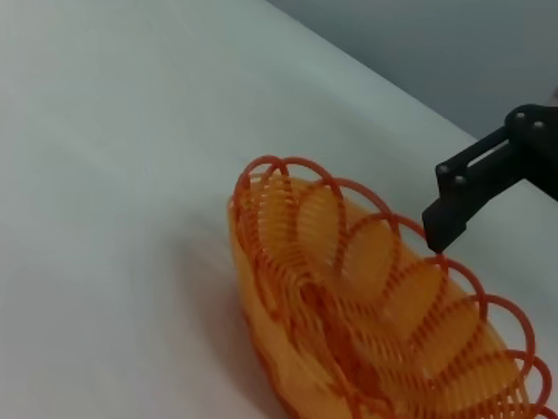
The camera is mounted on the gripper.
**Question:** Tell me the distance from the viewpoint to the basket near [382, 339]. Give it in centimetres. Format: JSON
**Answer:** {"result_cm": 41.9}

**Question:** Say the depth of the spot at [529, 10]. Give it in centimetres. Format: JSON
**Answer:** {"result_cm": 75.4}

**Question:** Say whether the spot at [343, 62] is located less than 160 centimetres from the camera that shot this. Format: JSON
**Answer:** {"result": true}

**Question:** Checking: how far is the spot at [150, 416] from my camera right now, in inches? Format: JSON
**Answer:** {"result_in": 12.9}

